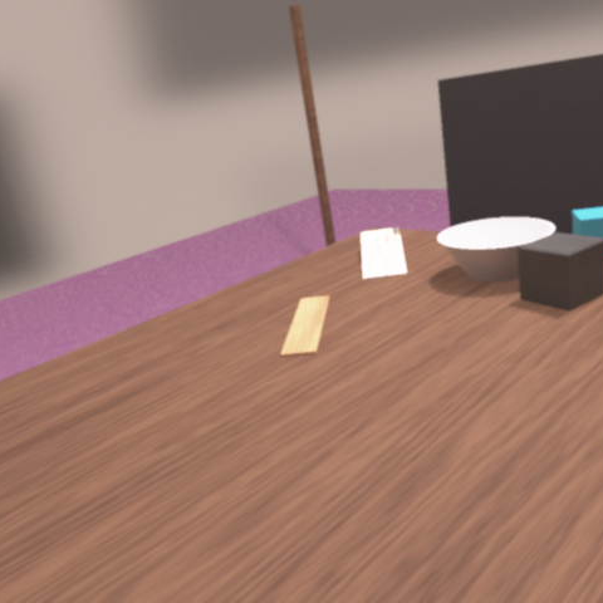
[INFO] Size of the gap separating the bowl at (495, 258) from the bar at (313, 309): 121mm
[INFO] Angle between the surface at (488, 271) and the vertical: 35 deg
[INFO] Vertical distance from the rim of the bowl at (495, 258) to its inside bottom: 35mm
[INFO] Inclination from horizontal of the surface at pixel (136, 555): 0 deg
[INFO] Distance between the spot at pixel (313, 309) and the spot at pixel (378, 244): 178mm
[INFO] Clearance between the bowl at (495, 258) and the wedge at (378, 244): 57mm
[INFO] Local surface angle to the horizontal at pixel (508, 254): 58 deg
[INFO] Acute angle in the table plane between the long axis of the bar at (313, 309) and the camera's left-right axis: 83 deg
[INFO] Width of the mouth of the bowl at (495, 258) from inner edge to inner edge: 103mm
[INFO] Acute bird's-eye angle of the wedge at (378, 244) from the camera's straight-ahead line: 9 deg
